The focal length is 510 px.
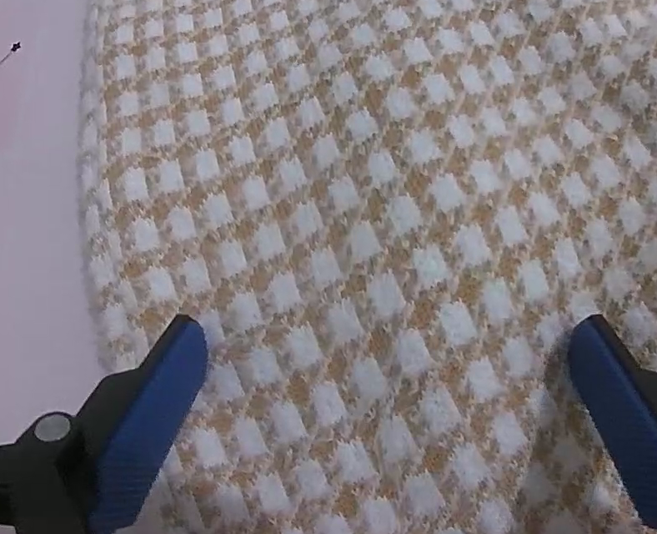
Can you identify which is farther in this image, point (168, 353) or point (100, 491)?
point (168, 353)

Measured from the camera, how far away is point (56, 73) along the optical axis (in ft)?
0.530

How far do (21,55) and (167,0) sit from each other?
71mm

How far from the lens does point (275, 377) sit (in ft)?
0.368

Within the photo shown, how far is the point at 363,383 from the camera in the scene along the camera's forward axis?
0.354ft

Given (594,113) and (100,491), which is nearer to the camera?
(100,491)

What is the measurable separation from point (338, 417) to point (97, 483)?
53 millimetres

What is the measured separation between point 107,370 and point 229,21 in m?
0.113

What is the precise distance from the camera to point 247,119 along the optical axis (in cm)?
13.5

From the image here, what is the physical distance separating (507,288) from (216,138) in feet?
0.277

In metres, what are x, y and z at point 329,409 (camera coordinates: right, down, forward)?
(0.000, 0.031, 0.108)

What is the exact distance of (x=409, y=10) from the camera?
13.4 centimetres

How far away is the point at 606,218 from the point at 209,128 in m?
0.106

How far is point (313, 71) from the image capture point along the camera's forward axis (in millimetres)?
136

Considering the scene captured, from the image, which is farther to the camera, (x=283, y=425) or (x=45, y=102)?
(x=45, y=102)

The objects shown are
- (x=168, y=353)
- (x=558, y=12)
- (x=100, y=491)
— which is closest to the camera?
(x=100, y=491)

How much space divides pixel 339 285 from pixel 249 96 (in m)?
0.061

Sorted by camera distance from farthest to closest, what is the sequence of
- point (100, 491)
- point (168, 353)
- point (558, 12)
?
point (558, 12)
point (168, 353)
point (100, 491)

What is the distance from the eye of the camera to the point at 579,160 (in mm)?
114

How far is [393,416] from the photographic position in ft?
0.343

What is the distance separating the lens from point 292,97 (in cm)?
13.4

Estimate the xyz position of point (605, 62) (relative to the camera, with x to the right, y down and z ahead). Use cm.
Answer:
(7.7, -5.5, 11.9)

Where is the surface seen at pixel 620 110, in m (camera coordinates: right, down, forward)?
(0.077, -0.040, 0.115)
